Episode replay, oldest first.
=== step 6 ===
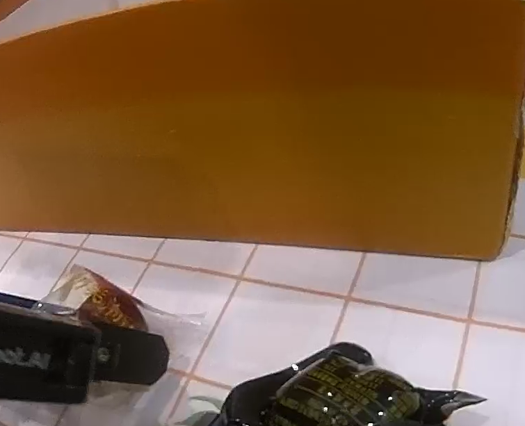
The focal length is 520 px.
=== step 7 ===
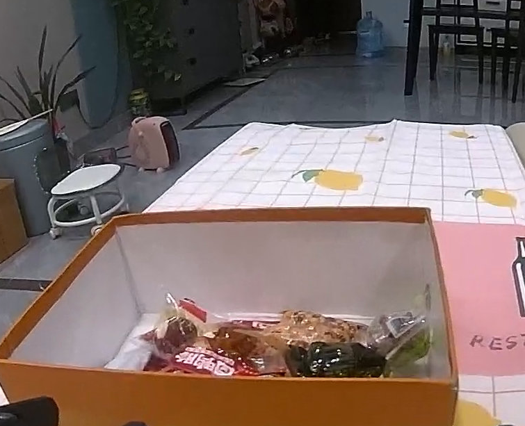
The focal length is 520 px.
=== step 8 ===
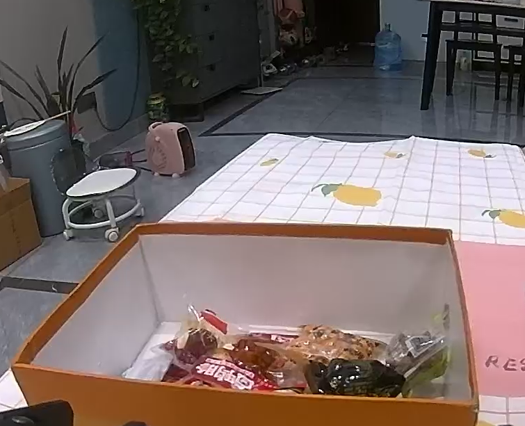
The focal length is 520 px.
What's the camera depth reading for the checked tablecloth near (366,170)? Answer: 36.0in or so.
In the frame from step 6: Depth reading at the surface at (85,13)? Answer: I'd estimate 14.6in.
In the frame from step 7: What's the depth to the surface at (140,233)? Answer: 19.2in or so.
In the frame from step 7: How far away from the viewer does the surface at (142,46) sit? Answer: Roughly 120.5in.
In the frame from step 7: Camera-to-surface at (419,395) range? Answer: Roughly 9.5in from the viewpoint.
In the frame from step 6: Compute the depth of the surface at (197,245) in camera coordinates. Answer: Roughly 9.5in.
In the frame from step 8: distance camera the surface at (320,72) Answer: I'd say 188.4in.
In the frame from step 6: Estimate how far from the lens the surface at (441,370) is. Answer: I'd estimate 6.7in.
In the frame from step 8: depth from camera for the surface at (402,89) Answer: Somewhere near 151.4in.
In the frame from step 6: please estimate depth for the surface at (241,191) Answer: Roughly 8.3in.
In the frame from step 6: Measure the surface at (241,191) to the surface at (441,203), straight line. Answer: About 3.1in apart.
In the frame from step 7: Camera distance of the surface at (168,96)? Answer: The depth is 127.9in.
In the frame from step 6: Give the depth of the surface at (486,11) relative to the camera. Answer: It's roughly 5.1in from the lens.
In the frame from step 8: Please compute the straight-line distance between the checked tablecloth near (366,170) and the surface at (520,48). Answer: roughly 123.9in
